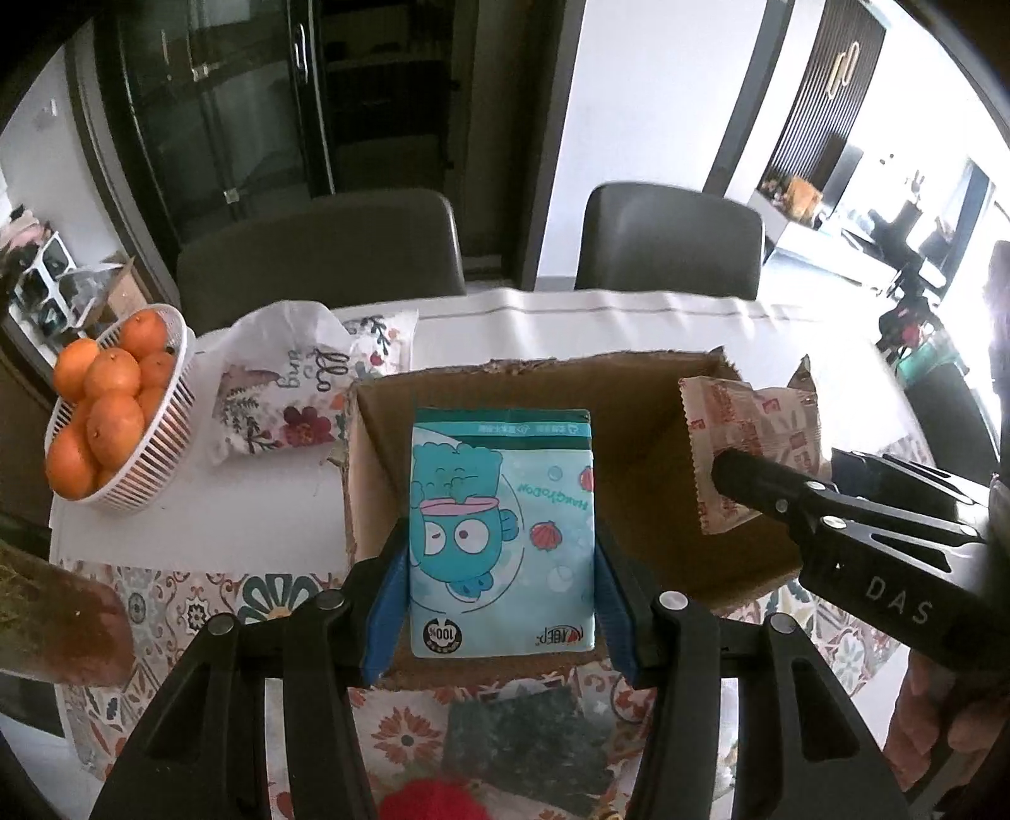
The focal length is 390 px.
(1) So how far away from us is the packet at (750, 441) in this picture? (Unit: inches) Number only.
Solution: 5.1
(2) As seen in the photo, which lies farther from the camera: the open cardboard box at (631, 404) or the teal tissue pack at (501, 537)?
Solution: open cardboard box
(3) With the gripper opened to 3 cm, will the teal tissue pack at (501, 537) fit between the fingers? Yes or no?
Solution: No.
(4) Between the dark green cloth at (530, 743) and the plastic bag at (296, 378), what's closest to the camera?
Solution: dark green cloth
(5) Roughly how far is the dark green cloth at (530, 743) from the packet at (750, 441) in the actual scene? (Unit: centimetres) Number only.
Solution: 23.7
